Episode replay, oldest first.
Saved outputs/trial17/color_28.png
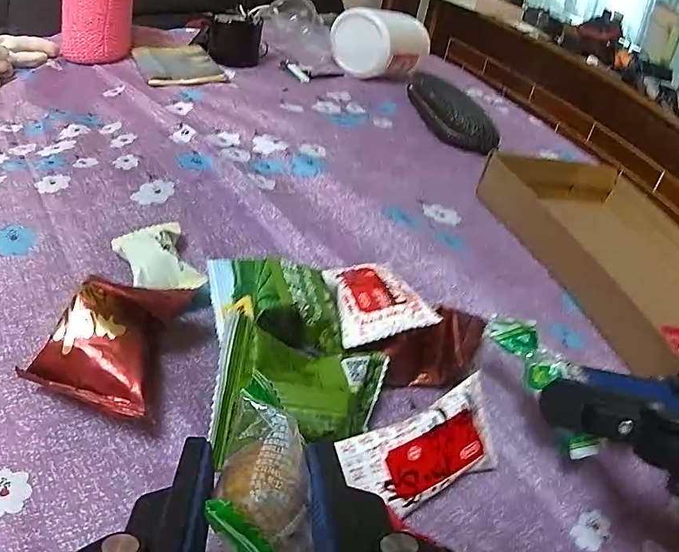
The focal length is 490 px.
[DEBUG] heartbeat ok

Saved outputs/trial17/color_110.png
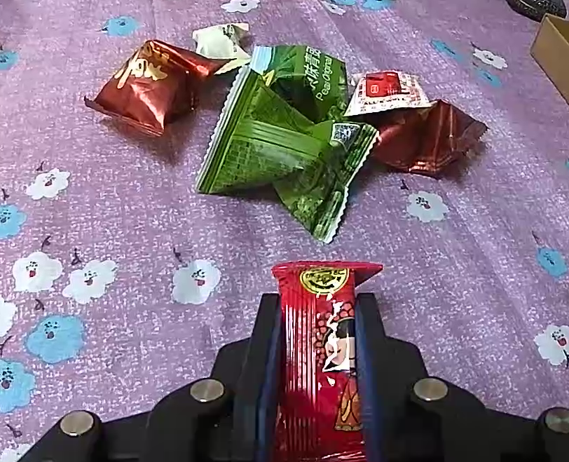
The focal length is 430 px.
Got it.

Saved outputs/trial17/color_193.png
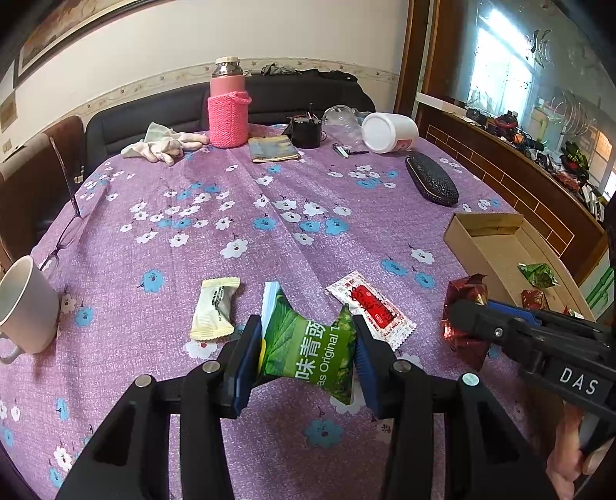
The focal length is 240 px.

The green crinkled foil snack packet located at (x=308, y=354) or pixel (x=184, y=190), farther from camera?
Pixel (x=184, y=190), I'd say.
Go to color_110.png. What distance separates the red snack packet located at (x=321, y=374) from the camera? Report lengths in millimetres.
Approximately 105 millimeters.
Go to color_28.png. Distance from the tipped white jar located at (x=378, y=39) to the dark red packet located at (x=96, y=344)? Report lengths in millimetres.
It comes to 481 millimeters.
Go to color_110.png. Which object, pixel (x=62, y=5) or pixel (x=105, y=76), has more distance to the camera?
Probably pixel (x=62, y=5).
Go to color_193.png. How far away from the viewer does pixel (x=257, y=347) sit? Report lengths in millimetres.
Close to 96 millimeters.
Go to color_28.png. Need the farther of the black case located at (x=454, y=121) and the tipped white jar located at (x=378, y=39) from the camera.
The tipped white jar lies farther out.
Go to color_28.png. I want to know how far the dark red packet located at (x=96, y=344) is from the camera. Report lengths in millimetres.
That's 150 millimeters.
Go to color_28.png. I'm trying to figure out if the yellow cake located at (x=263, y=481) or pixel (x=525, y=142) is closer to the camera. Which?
the yellow cake located at (x=263, y=481)
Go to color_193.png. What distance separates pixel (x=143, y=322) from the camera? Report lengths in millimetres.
Estimated at 156 millimeters.
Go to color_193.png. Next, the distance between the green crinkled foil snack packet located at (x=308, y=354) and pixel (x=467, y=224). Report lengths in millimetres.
Just about 268 millimeters.
